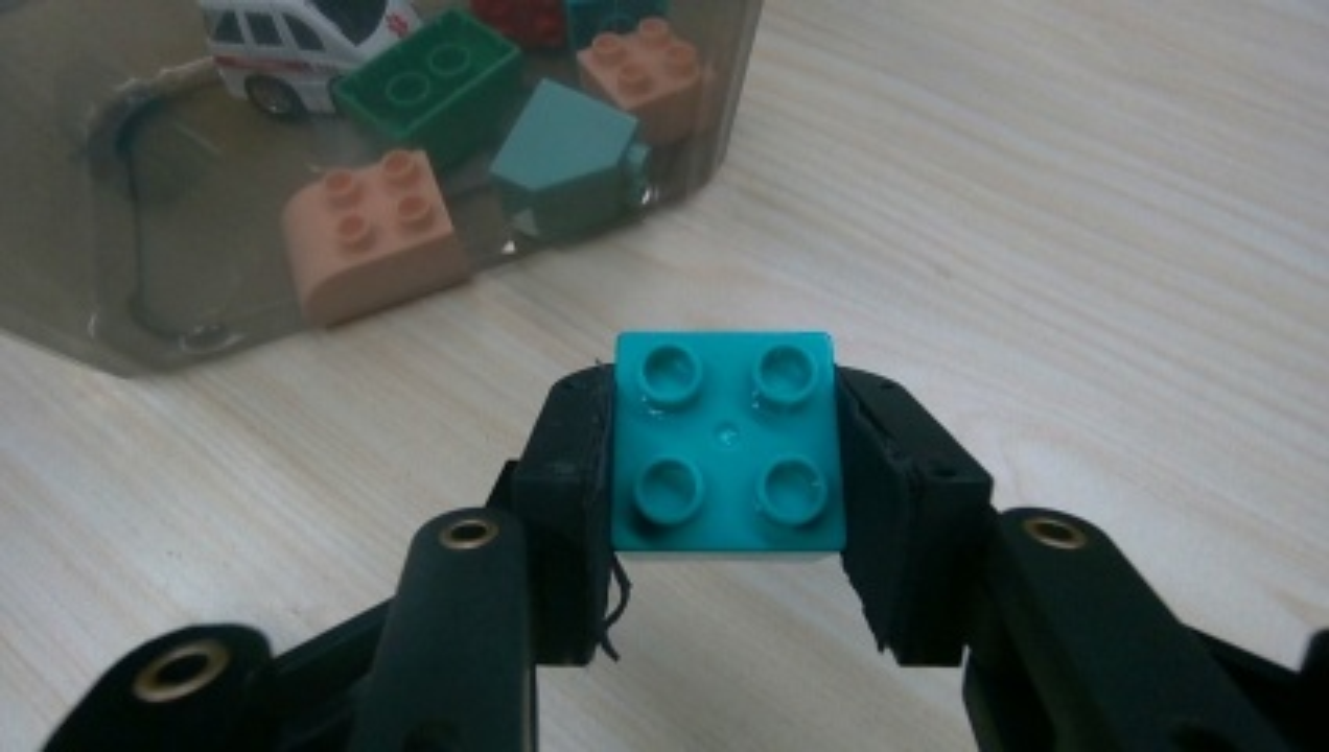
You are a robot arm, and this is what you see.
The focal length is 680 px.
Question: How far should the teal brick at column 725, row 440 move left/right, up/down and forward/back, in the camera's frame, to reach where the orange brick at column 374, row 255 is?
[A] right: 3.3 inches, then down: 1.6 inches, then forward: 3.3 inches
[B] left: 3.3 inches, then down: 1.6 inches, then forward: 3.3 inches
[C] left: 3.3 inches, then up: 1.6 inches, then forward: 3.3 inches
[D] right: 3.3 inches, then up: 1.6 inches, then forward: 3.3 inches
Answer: C

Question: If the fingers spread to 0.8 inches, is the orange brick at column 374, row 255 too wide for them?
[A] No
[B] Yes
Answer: B

